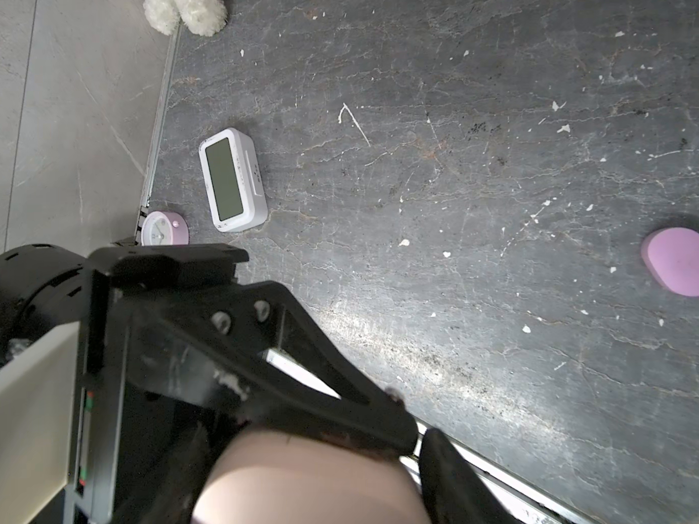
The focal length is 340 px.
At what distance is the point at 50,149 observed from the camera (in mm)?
506

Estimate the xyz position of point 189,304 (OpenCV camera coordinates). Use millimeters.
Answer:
(-48, 12, 96)

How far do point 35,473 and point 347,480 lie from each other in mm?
92

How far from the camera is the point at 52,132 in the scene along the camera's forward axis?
501 mm

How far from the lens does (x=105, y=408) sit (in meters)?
0.095

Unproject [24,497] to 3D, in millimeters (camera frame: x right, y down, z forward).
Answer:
(-92, 62, 88)

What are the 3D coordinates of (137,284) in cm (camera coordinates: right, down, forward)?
(-6.7, 0.6, 10.0)

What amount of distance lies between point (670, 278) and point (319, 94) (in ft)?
1.402

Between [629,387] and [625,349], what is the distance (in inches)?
1.40

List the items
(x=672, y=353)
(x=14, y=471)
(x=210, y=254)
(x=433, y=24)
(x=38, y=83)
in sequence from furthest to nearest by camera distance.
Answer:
1. (x=38, y=83)
2. (x=433, y=24)
3. (x=672, y=353)
4. (x=210, y=254)
5. (x=14, y=471)

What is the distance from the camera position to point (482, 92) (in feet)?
1.319

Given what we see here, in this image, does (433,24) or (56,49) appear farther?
(56,49)

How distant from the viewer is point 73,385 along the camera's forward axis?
0.099 m

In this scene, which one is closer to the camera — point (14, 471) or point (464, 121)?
point (14, 471)

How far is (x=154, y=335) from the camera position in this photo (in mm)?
86

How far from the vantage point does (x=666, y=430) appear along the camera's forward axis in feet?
1.211

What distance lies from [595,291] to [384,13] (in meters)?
0.389

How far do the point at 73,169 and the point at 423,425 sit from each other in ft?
2.236

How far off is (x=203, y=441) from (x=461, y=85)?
0.433m

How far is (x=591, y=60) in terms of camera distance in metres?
0.367

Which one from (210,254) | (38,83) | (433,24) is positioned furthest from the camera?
(38,83)

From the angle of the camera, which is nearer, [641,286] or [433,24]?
[641,286]

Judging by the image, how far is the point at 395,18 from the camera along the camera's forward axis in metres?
0.429
